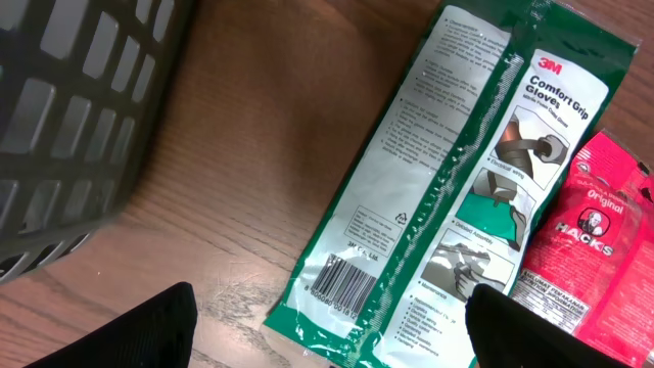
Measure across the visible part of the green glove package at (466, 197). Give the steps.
Real size ≈ 12.6 cm
Edges: (366, 143), (530, 232)
Size in the image = √((530 − 366)² + (232 − 143)²) = 187 px
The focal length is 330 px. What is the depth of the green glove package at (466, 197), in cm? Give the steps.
Depth = focal length × real size / size in the image = 330 × 12.6 / 187 = 22.2 cm
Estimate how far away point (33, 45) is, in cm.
10.9
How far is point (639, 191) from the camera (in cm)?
22.6
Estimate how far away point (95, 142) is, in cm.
16.3
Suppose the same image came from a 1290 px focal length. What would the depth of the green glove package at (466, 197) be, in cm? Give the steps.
Depth = focal length × real size / size in the image = 1290 × 12.6 / 187 = 86.9 cm
